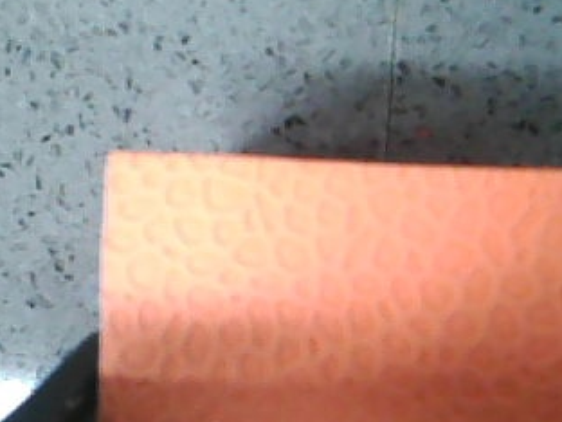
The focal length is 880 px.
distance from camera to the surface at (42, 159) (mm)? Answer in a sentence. The surface at (42, 159) appears at a camera distance of 174 mm.
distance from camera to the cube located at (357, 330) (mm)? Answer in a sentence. The cube located at (357, 330) appears at a camera distance of 103 mm.
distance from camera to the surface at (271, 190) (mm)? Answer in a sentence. The surface at (271, 190) appears at a camera distance of 104 mm.
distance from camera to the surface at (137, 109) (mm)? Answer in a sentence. The surface at (137, 109) appears at a camera distance of 172 mm.
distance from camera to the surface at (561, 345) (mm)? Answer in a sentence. The surface at (561, 345) appears at a camera distance of 102 mm.
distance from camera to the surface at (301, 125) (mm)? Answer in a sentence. The surface at (301, 125) appears at a camera distance of 168 mm.
